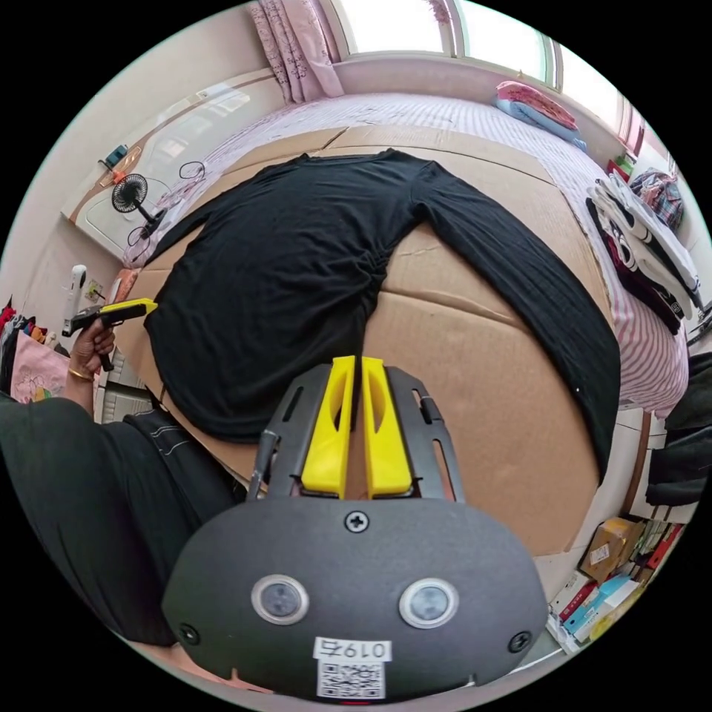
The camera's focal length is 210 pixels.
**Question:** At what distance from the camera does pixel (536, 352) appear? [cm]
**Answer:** 23.4

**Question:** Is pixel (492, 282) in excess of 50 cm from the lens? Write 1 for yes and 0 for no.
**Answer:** 0

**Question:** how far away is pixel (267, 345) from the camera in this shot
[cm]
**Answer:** 30.6

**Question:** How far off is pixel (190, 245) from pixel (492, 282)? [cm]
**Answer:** 76.0

